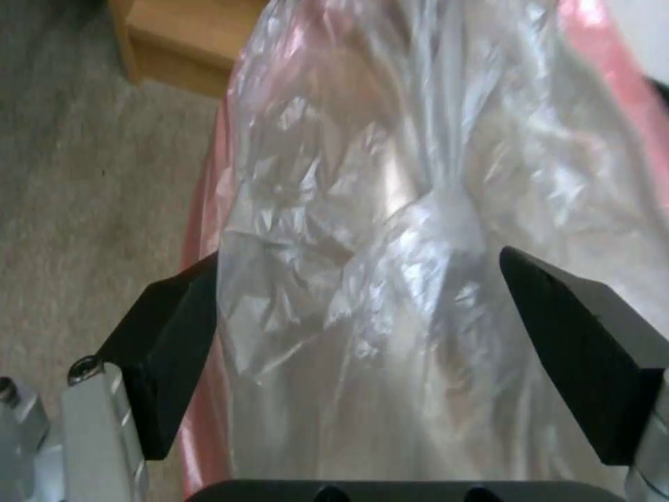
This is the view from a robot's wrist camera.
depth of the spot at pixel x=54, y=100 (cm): 41
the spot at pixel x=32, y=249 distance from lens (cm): 35
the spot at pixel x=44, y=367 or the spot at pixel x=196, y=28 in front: spot at pixel x=44, y=367
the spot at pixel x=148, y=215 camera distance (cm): 39
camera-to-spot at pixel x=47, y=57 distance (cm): 43
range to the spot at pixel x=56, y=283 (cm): 34
